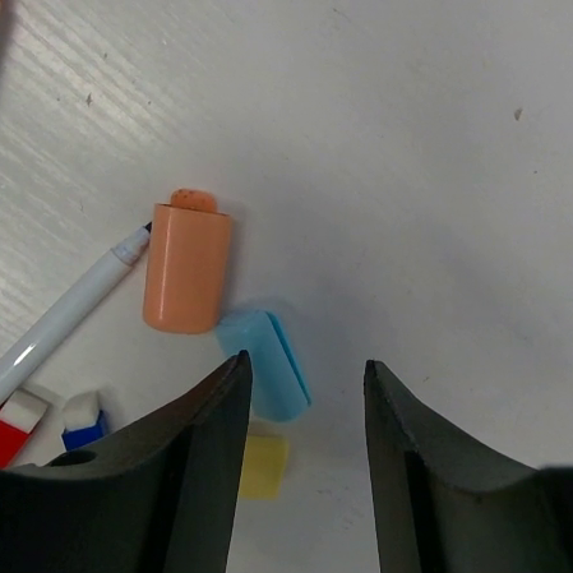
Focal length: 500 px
| fingertip plane to the pen at <52, 328> | 15 millimeters. |
| Euclidean distance to the opaque light blue cap at <282, 396> from fingertips | 27 millimeters. |
| TCP lateral offset to the pen at <52, 328> | 83 millimeters left. |
